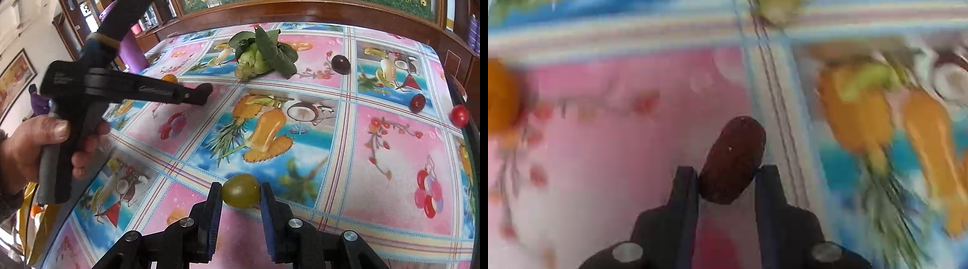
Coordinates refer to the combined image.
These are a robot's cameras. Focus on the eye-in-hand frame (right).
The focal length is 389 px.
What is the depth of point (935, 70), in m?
0.17
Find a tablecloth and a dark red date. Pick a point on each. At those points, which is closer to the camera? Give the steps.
Tablecloth: pixel (618, 136), depth ≈ 14.6 cm
Dark red date: pixel (732, 159), depth ≈ 11.6 cm
Compare the depths: 11.6 < 14.6
Closer: dark red date
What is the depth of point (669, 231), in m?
0.08
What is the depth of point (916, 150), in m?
0.15
